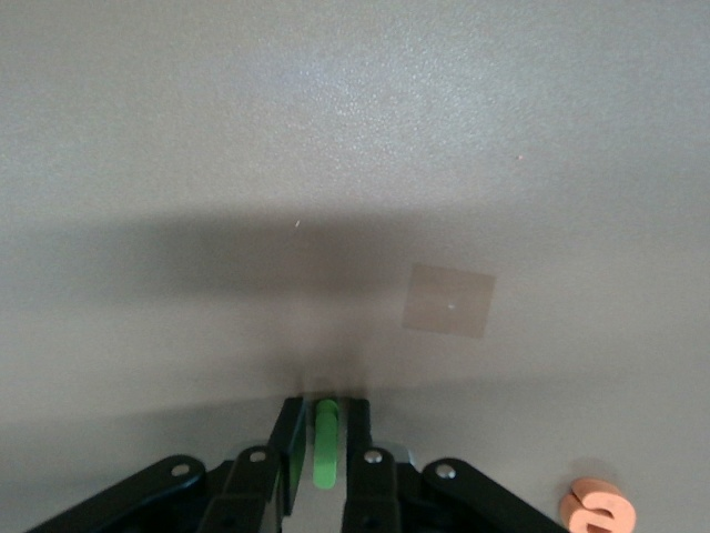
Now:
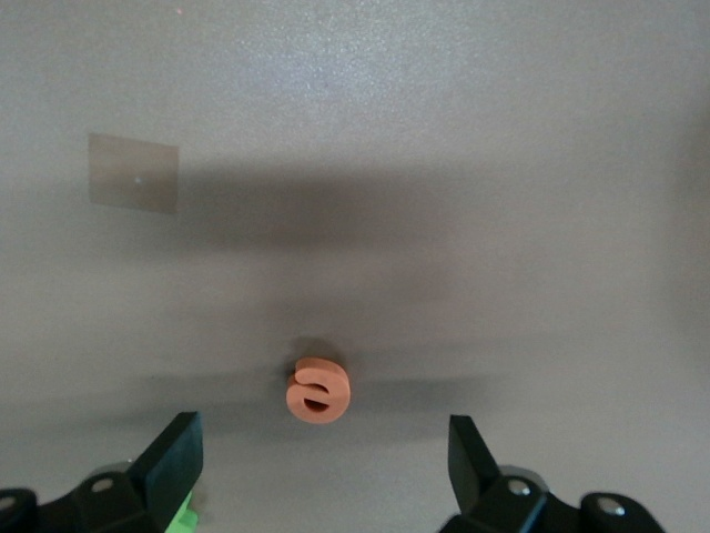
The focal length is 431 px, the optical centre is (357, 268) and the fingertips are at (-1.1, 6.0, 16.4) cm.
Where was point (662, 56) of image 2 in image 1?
out of view
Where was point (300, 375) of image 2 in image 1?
[587, 500]
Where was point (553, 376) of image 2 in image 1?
out of view
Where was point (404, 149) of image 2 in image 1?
out of view
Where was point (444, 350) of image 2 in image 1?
out of view
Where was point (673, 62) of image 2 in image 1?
out of view
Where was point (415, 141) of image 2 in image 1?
out of view
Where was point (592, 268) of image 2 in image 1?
out of view
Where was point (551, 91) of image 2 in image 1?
out of view
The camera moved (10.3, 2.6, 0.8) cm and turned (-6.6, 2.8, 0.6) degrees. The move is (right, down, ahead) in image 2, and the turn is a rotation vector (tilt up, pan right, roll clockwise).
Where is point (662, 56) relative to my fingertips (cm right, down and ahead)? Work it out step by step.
Same point in image 1: out of view, so can't triangulate
Depth by eye ~ 14.5 cm
Right of the camera ~ 10.4 cm
Down from the camera ~ -7.2 cm
From the fingertips = (right, down, depth) - fingertips = (10.4, -7.2, 14.5) - (-1.1, 6.0, 16.4) = (11.5, -13.2, -1.9) cm
If I closed now, would that point be between the fingertips? no
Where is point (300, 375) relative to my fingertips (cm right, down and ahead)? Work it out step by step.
Same point in image 1: (587, 500)
Lens distortion: small
Corrected for the turn = (587, 500) rotated by (6.6, -2.8, -0.6) degrees = (552, 433)
Disparity in x = 552 - 300 = 252 px
Pixels from centre = 552 - 357 = 195 px
Depth = (focal length * move right - pixels from centre * move ahead) / disparity = (431 * 10.3 - 195 * 0.8) / 252 = (4439.3 - 156) / 252 = 4283.3 / 252 = 17.0 cm
Right of the camera = (x - centre x) * depth / focal length = (300 - 357) * 17.0 / 431 = -2.2 cm
Down from the camera = (y - centre y) * depth / focal length = (375 - 268) * 17.0 / 431 = 4.2 cm
From the fingertips = (right, down, depth) - fingertips = (-2.2, 4.2, 17.0) - (-1.1, 6.0, 16.4) = (-1.1, -1.8, 0.6) cm
If I closed now, would that point be between the fingertips? maybe
